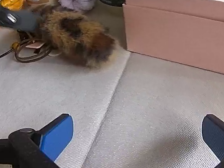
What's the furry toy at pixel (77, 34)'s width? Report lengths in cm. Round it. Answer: 4
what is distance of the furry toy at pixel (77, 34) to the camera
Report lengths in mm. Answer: 210
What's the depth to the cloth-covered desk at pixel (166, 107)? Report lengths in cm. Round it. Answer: 18
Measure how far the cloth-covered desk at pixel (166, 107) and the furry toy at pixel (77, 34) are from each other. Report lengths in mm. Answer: 100
